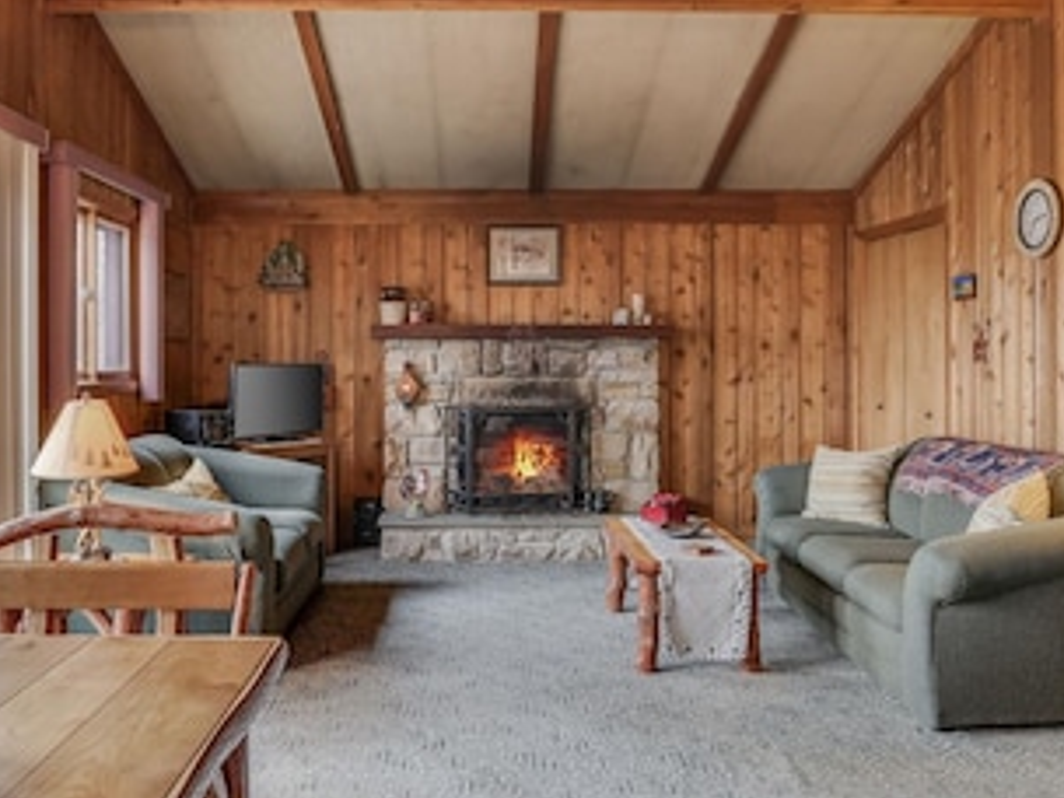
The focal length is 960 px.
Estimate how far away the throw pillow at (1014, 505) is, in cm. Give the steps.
Edge pixels: (969, 520), (1051, 505)
Physical size ≈ 31.5 cm
Size in the image = √((1051 - 969)² + (520 - 505)²) = 83 px
Depth = focal length × physical size / size in the image = 960 × 31.5 / 83 = 364.3 cm
